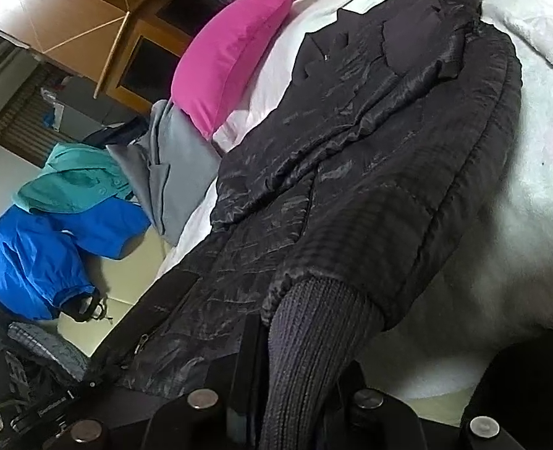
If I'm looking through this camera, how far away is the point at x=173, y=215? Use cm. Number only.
93.3
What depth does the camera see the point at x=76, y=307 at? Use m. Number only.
0.862
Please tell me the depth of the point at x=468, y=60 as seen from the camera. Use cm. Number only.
22.7
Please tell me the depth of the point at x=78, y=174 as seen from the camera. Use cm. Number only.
104.4
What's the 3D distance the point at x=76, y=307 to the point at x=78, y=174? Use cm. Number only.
42.0
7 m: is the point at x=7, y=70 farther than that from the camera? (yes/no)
no
